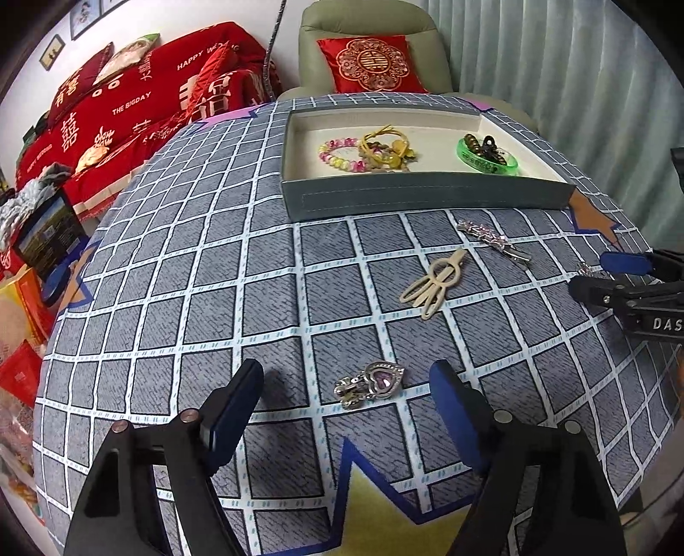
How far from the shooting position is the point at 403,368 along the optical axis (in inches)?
4.89

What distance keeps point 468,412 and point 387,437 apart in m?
0.048

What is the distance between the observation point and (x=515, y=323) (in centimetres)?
13.5

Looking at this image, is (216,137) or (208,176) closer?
(208,176)

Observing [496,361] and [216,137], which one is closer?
[496,361]

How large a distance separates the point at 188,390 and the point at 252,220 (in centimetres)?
13.6

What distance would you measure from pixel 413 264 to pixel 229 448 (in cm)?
14.2

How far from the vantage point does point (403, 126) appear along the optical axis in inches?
12.49

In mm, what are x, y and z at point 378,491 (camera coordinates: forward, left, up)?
(90, -15, -86)

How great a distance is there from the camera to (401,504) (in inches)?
3.36

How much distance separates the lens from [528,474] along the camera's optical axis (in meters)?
0.084

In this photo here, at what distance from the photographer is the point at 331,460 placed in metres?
0.099

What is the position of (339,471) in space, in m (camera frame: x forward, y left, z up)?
(0.096, 0.003, -0.078)

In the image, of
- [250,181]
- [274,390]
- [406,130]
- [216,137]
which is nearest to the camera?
[274,390]

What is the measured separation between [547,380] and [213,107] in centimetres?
108.5

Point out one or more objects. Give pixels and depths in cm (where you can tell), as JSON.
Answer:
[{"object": "silver rhinestone clip", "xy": [491, 242], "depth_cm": 16.9}, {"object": "red-covered sofa", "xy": [128, 107]}, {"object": "cream hair clip", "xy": [431, 285], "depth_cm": 15.1}, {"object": "red cushion", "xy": [371, 64]}, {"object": "grey tray", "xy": [427, 197], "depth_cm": 18.5}, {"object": "green bangle", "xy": [485, 164]}]

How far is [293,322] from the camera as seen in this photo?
0.464 ft

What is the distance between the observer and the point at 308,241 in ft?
0.585
